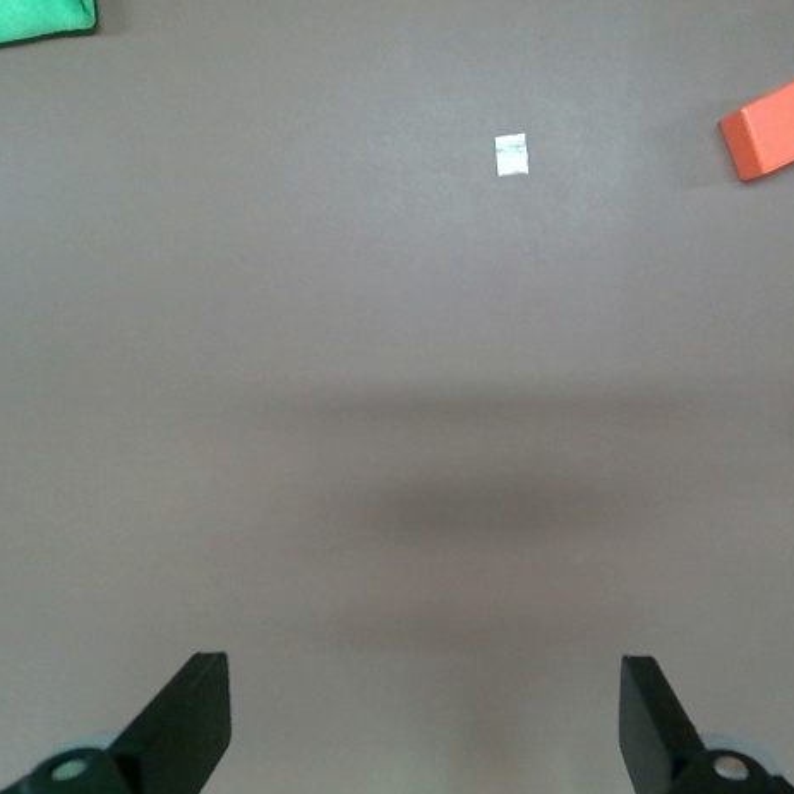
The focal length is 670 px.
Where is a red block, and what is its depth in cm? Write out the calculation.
Location: (777, 129)
Opposite edges: (760, 98), (789, 162)
Apparent size = sqrt((789 - 760)**2 + (162 - 98)**2) = 70 px
True size ~ 4.9 cm
Distance = focal length * true size / apparent size = 670 * 4.9 / 70 = 46.9 cm
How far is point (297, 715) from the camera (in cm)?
67.0
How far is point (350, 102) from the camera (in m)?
0.512
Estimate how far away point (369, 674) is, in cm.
65.2
